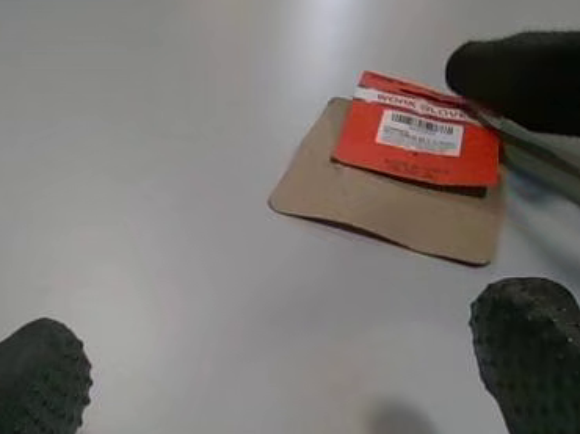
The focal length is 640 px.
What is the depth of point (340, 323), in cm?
16.4
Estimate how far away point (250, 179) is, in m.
0.211
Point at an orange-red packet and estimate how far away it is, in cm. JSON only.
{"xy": [413, 132], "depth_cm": 22.7}
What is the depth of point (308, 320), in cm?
16.3
